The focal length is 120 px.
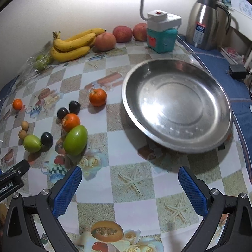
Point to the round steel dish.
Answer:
(176, 110)

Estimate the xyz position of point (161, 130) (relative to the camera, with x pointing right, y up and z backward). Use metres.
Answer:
(0.063, -0.007, -0.204)

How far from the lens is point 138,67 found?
0.239 meters

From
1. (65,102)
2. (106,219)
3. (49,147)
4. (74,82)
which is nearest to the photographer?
(106,219)

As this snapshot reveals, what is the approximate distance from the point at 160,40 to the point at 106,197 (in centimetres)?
40.3

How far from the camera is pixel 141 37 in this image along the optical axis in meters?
0.342

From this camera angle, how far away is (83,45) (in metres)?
0.326

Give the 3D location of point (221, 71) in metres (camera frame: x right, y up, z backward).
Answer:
(0.316, 0.191, -0.273)

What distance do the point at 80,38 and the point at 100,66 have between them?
15.7 cm

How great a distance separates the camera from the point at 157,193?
158 millimetres

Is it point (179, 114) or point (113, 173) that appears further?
point (179, 114)

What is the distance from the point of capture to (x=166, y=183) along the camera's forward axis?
0.164 meters

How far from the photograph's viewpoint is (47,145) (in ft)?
0.666

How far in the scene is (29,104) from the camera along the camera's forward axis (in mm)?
282

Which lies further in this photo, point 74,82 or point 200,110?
point 74,82

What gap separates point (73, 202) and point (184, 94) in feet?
1.016

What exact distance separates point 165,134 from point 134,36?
15.24 inches

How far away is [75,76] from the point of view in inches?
11.56
